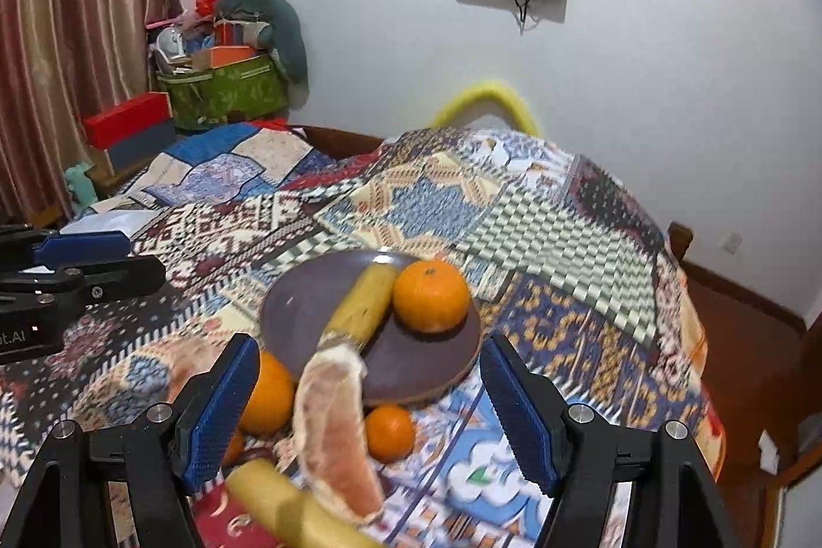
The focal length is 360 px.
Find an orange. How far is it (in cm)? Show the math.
Location: (430, 295)
Opposite edges: (391, 297), (471, 297)
Apparent size = 471 - 391 = 80 px
Actual size ≈ 6.8 cm
Depth = focal length × actual size / apparent size = 360 × 6.8 / 80 = 30.6 cm
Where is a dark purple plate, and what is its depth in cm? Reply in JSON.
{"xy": [308, 307], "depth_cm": 32.3}
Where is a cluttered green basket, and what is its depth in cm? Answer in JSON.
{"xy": [226, 91], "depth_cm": 135.4}
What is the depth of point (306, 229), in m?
0.428
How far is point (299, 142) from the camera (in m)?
1.005
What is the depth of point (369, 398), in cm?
23.6
